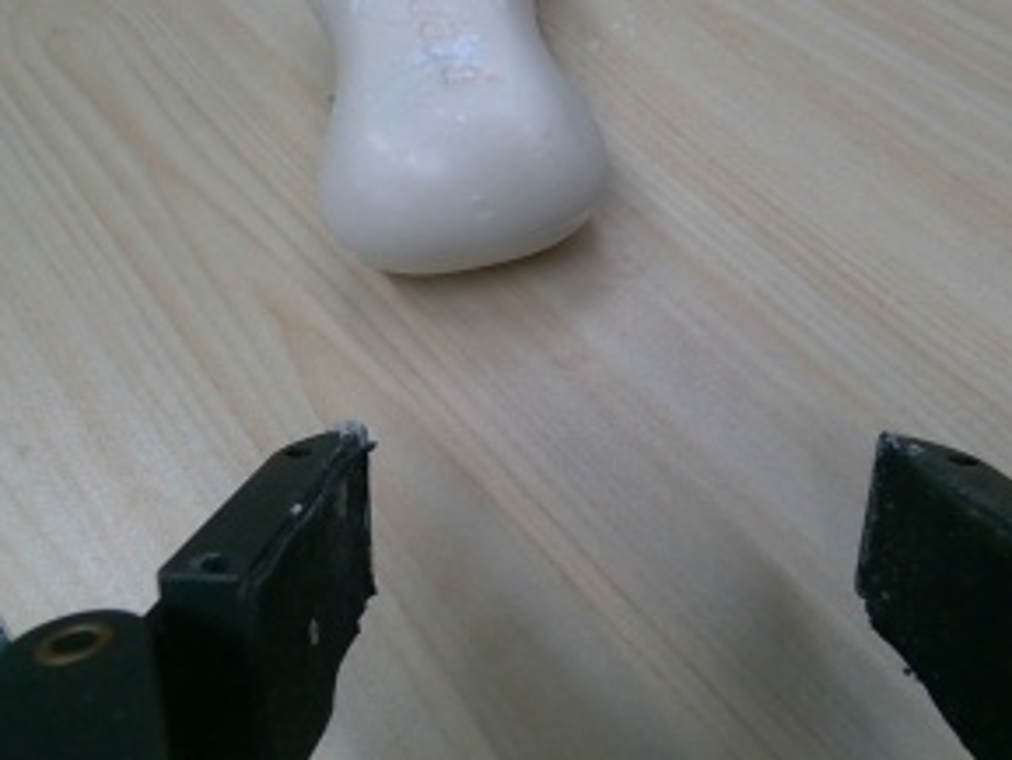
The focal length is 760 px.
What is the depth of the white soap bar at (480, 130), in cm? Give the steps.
Real size ≈ 4.6 cm
Opposite edges: (327, 139), (593, 125)
Apparent size = √((593 − 327)² + (139 − 125)²) = 266 px
Depth = focal length × real size ÷ apparent size = 760 × 4.6 ÷ 266 = 13.1 cm
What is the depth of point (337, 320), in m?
0.146
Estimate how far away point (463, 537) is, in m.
0.129
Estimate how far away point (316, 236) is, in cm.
15.4
